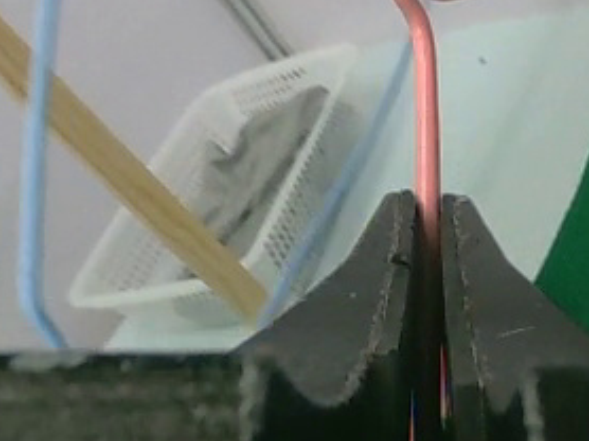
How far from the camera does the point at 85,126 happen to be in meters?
0.499

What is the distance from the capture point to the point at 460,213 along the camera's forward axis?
12.7 cm

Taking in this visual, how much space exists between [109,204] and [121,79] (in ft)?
0.535

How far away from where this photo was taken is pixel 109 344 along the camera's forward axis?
1060mm

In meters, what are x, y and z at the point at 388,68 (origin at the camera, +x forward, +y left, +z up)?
(1.080, -0.125, 0.200)

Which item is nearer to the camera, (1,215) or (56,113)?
(56,113)

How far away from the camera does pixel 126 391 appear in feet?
0.119

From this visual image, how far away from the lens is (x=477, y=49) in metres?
0.979

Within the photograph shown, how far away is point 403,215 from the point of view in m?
0.127

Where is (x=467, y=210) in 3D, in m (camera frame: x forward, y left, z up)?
(0.129, -0.027, 0.001)

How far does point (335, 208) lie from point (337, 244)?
0.046 m

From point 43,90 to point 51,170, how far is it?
603 mm

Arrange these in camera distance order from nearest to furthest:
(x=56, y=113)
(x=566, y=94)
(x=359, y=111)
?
(x=56, y=113) → (x=566, y=94) → (x=359, y=111)

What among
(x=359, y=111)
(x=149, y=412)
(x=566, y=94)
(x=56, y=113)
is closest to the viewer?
(x=149, y=412)

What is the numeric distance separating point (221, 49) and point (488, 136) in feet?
1.670

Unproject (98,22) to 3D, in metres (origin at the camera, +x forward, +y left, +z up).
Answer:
(1.091, 0.248, 0.256)

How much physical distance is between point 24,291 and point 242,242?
0.310 meters

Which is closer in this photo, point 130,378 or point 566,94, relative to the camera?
point 130,378

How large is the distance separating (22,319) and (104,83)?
11.86 inches

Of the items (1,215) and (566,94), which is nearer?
(566,94)

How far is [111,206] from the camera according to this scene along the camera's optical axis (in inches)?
43.76

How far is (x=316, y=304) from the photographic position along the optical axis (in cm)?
9.5

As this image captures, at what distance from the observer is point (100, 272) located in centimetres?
94.9
